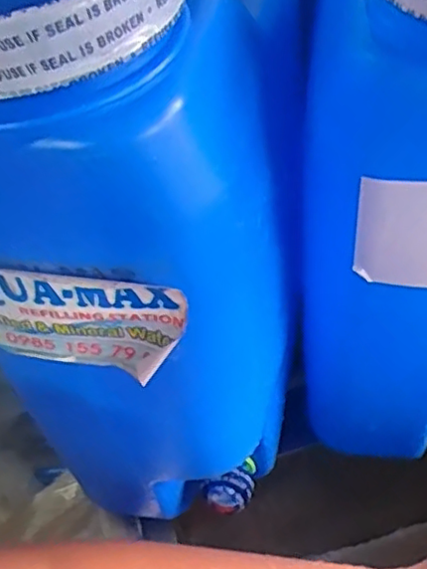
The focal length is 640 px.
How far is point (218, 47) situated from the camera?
291 millimetres

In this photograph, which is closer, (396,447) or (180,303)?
(180,303)

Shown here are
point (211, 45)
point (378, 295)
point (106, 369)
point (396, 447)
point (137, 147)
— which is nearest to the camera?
point (137, 147)

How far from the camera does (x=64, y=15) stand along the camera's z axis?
0.21 m

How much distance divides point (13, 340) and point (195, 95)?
160 mm

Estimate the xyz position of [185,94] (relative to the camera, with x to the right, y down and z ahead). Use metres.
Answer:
(-0.011, -0.074, 0.256)

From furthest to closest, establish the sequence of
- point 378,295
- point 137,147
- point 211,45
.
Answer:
point 378,295, point 211,45, point 137,147

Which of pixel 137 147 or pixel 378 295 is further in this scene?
pixel 378 295

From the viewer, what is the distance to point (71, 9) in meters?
0.21

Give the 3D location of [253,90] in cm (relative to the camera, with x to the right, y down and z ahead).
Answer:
(1.9, -9.3, 31.2)

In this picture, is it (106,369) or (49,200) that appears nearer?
(49,200)

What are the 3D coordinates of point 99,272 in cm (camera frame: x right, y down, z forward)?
(-4.9, -0.5, 27.9)

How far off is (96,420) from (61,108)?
0.24 metres

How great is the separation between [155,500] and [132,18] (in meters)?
0.39

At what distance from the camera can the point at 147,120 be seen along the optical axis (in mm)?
244

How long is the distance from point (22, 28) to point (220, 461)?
304mm

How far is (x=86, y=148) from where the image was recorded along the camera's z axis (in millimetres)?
240

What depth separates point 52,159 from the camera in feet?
0.80

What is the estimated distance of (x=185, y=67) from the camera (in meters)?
0.26

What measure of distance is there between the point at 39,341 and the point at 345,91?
0.20m

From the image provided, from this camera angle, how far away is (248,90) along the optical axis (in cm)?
30.7

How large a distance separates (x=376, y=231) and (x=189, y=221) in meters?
0.12

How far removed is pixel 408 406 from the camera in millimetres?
450
